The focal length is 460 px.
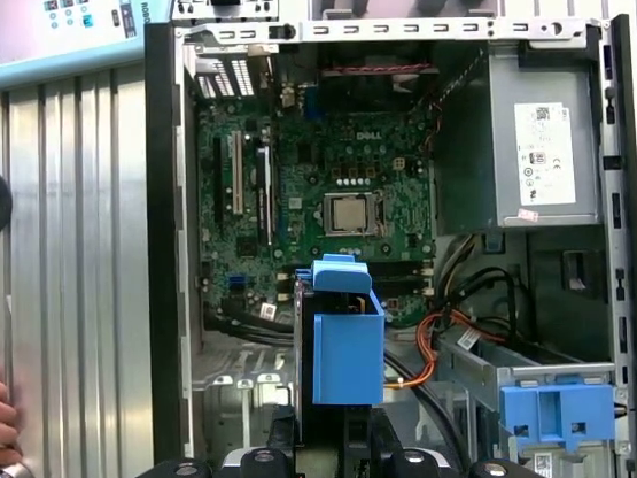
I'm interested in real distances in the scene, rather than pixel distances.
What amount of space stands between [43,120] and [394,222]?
1.309 feet

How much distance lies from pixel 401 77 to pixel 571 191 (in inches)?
6.23

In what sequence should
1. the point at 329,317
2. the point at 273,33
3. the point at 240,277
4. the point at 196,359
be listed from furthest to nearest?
1. the point at 240,277
2. the point at 196,359
3. the point at 273,33
4. the point at 329,317

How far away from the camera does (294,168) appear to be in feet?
1.578

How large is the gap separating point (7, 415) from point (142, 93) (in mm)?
366

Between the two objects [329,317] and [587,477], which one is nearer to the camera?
[329,317]

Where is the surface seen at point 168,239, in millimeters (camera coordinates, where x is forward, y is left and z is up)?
(318, 106, 0)

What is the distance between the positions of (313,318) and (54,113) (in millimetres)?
489

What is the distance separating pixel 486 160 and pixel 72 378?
0.466 meters

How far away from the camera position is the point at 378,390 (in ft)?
0.409

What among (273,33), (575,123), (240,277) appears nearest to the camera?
(273,33)

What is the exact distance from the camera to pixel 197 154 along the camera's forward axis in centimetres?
47.7

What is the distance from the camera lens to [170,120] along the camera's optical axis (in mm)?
322

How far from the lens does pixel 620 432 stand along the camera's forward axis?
33.4cm

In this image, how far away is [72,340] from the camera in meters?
0.480

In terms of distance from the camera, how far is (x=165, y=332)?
1.035 ft

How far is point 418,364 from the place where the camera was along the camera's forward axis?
0.469 meters

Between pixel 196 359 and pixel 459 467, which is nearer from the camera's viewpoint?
pixel 459 467

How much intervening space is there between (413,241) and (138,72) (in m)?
0.351

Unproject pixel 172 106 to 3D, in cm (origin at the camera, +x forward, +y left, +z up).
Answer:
(32.6, 10.6, 9.6)

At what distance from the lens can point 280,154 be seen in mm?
480

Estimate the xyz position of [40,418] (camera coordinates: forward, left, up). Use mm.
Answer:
(476, 300, -194)

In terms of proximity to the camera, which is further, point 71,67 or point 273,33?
point 71,67
